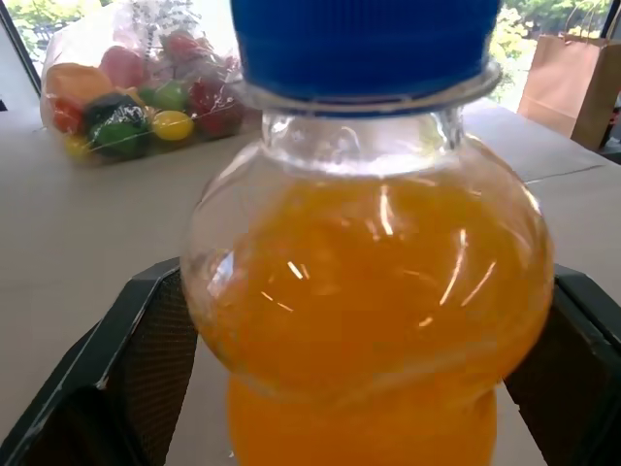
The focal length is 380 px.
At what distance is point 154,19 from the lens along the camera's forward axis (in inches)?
14.62

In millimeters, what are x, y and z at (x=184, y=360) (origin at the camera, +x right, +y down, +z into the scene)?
(-25, 26, 78)

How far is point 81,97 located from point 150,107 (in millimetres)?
60

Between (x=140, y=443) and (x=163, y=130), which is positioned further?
(x=163, y=130)

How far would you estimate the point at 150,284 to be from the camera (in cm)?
7.0

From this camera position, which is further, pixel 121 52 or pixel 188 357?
pixel 121 52

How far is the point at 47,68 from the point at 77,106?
67 millimetres

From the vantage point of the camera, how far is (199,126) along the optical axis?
14.11 inches

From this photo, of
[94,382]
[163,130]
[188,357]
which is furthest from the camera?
[163,130]

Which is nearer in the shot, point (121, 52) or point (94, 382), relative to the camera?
point (94, 382)

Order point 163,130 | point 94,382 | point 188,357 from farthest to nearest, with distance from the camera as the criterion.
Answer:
point 163,130 > point 188,357 > point 94,382

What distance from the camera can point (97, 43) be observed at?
0.360 metres

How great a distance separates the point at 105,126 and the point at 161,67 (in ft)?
0.270

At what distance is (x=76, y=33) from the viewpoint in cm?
36.4

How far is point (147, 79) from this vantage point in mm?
360

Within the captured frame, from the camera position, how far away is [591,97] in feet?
2.402

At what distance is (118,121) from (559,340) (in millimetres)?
361

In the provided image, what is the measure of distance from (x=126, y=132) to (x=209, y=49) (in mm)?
120

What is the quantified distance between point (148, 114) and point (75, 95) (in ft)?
0.212

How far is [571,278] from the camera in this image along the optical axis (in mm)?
73

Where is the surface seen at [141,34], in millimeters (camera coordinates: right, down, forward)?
(-161, -194, 371)

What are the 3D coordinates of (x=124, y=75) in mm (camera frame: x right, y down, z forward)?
(-171, -148, 357)

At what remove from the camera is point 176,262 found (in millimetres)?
80
